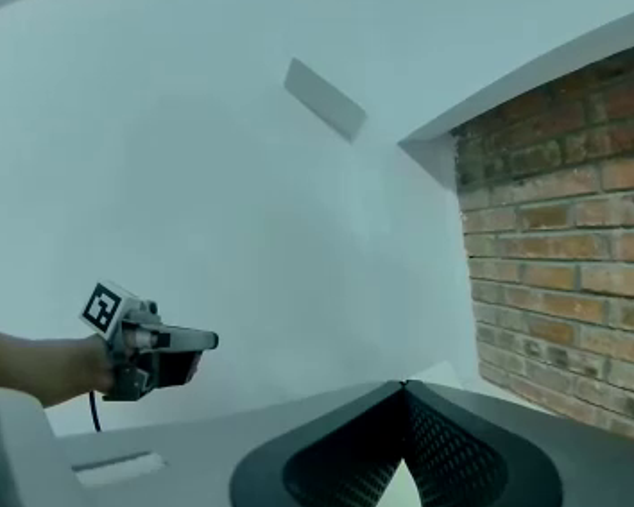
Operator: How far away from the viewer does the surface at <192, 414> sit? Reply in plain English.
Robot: The z-distance from the camera to the surface at <192, 414> is 67 centimetres.
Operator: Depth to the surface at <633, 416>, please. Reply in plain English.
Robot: From where the picture was taken, the surface at <633, 416> is about 21 centimetres away.
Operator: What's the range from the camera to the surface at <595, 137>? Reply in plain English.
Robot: Looking through the camera, the surface at <595, 137> is about 25 centimetres away.
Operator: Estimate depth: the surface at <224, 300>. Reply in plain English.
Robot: The distance from the camera to the surface at <224, 300> comes out to 69 centimetres.
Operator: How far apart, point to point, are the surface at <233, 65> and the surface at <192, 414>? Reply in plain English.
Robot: The real-world distance between the surface at <233, 65> and the surface at <192, 414> is approximately 91 centimetres.
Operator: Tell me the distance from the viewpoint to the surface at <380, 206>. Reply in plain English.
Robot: The surface at <380, 206> is at a depth of 61 centimetres.
